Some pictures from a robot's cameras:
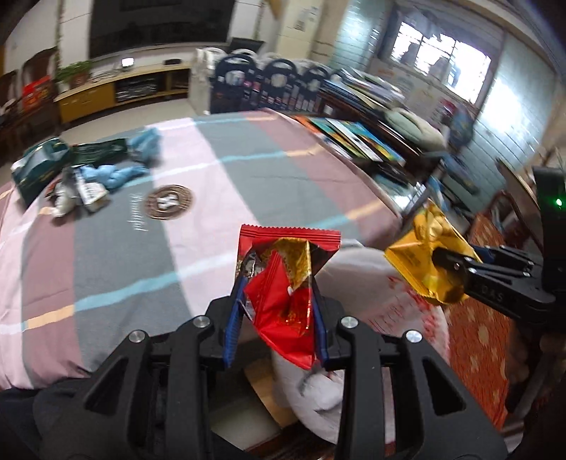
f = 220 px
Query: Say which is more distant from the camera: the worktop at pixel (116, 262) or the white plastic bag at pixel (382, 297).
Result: The white plastic bag
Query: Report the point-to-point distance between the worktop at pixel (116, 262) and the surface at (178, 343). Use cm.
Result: 23.4 centimeters
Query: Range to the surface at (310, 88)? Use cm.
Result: 164.5 centimeters
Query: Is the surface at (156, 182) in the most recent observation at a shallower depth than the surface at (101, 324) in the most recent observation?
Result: No
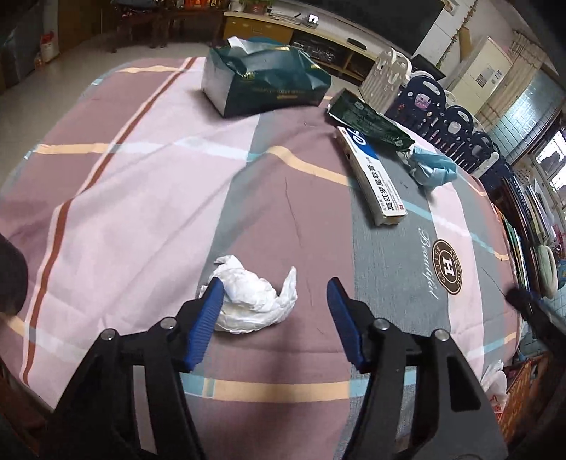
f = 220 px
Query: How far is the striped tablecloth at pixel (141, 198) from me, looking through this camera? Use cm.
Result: 15.3 centimeters
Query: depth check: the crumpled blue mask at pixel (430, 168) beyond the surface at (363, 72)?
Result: No
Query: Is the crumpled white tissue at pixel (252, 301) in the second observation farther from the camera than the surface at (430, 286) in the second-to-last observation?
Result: No
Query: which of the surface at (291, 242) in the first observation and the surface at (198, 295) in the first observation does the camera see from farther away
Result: The surface at (198, 295) in the first observation
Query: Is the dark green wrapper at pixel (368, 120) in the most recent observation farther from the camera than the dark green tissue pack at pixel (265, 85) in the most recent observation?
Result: Yes
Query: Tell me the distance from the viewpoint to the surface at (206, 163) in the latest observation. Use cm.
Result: 18.5 centimeters
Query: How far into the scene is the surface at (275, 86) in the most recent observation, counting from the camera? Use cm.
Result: 21.5 centimeters
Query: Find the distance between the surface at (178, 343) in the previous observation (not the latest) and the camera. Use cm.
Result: 6.3 centimeters
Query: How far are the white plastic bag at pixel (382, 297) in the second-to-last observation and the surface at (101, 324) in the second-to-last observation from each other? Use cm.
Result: 41.4 centimeters
